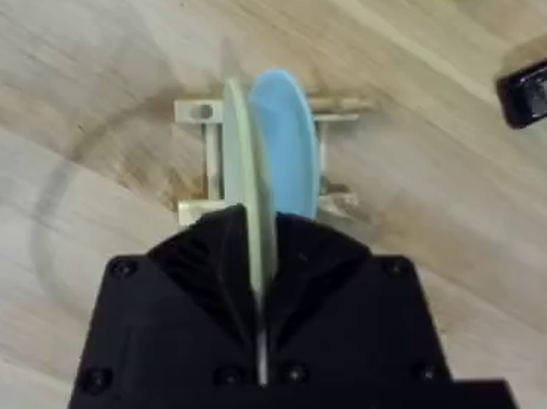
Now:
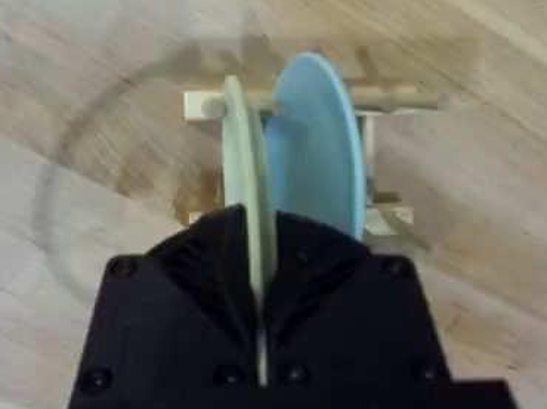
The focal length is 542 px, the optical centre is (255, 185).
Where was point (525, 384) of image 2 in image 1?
[457, 346]
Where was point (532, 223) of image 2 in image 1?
[454, 210]
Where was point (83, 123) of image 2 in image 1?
[91, 126]
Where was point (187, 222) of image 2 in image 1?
[177, 210]
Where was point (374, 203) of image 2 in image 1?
[327, 192]
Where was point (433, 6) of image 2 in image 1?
[369, 36]
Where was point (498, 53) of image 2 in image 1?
[421, 74]
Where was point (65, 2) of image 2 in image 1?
[79, 29]
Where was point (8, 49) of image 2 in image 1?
[31, 66]
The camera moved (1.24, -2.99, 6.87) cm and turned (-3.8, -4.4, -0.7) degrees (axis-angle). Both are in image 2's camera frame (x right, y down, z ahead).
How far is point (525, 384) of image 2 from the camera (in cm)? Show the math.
Match in image 1: (457, 346)
Lens distortion: small
Without the rotation = (457, 346) rotated by (3.8, 4.4, 0.7) degrees = (500, 315)
Disparity in y = 315 - 384 = -69 px
Pixels from centre = 315 - 185 = 130 px
Depth = (focal length · move down - pixels from centre · move ahead) / disparity = (542 · (-2.99) - 130 · 6.87) / (-69) = (-1620.58 - 893.1) / (-69) = -2513.68 / (-69) = 36.4 cm
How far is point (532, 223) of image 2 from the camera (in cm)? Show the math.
Match in image 1: (454, 210)
Lens distortion: small
Without the rotation = (454, 210) rotated by (3.8, 4.4, 0.7) degrees = (502, 177)
Disparity in y = 177 - 223 = -46 px
Pixels from centre = 177 - 185 = -8 px
Depth = (focal length · move down - pixels from centre · move ahead) / disparity = (542 · (-2.99) - (-8) · 6.87) / (-46) = (-1620.58 - (-54.96)) / (-46) = -1565.62 / (-46) = 34.0 cm
